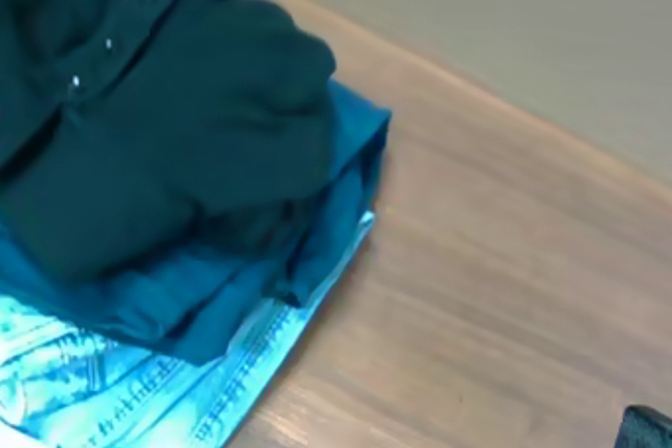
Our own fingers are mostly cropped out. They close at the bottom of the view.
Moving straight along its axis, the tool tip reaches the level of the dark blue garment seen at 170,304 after 195 millimeters.
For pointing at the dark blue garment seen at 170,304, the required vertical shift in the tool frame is down.
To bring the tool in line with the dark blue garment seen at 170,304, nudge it left.
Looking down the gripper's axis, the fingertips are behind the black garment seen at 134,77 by 276 millimeters.
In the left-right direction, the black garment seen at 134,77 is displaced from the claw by 95 millimeters to the left.
